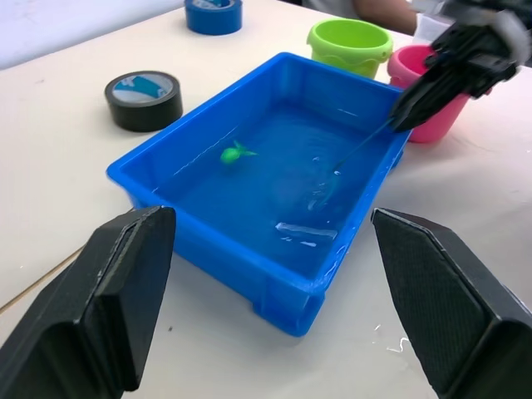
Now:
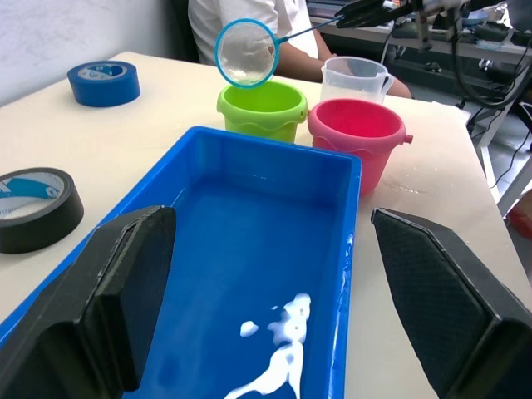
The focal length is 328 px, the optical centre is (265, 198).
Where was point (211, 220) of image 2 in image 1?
[282, 136]
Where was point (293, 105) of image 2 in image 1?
[376, 44]
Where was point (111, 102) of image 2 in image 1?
[216, 31]
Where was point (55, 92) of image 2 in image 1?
[172, 17]
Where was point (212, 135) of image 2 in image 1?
[296, 62]
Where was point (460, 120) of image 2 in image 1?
out of view
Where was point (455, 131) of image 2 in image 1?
out of view
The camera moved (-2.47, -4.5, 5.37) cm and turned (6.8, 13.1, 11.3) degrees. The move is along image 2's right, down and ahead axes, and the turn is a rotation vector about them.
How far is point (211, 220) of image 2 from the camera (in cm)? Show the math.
Match in image 1: (282, 136)
Lens distortion: small
Corrected for the turn = (282, 136) rotated by (-6.8, -13.1, -11.3) degrees = (198, 180)
Disparity in y = 180 - 220 = -40 px
Pixels from centre = 180 - 198 = -18 px
Depth = (focal length · move down - pixels from centre · move ahead) / disparity = (328 · (-4.5) - (-18) · 5.37) / (-40) = (-1476 - (-96.66)) / (-40) = -1379.34 / (-40) = 34.5 cm
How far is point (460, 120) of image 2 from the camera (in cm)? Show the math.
Match in image 1: out of view, so can't triangulate
Estimated depth ≈ 59.7 cm
